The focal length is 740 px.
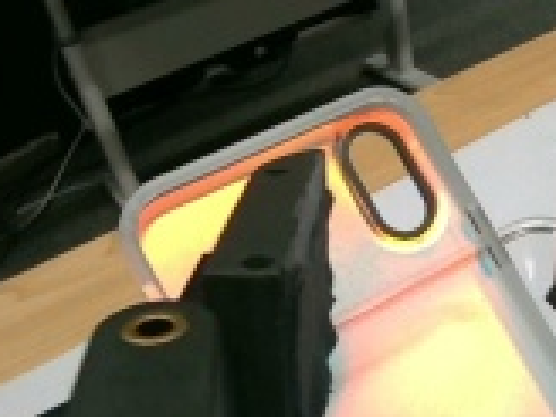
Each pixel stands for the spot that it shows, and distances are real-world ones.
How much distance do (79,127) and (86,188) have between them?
15.4cm

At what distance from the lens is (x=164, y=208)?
155 millimetres

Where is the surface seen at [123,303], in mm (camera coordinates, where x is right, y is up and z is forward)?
(-67, -43, 341)

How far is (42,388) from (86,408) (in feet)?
0.75

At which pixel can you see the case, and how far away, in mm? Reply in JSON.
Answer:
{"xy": [442, 398], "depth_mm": 156}

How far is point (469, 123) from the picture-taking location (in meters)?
0.39

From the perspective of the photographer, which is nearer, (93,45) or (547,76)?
(547,76)

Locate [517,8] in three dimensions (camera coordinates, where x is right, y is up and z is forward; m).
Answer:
(0.677, 0.567, 2.028)

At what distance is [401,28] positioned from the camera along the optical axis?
1752mm

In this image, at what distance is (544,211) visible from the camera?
11.53 inches

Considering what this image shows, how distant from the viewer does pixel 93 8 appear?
1.69 m

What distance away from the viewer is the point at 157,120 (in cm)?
193.2

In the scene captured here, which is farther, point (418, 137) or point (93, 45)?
point (93, 45)

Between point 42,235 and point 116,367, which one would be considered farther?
point 42,235

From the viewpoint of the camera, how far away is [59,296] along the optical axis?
1.170 feet

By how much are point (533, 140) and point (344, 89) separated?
5.074ft

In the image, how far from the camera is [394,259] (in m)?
0.17

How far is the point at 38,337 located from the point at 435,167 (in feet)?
0.74
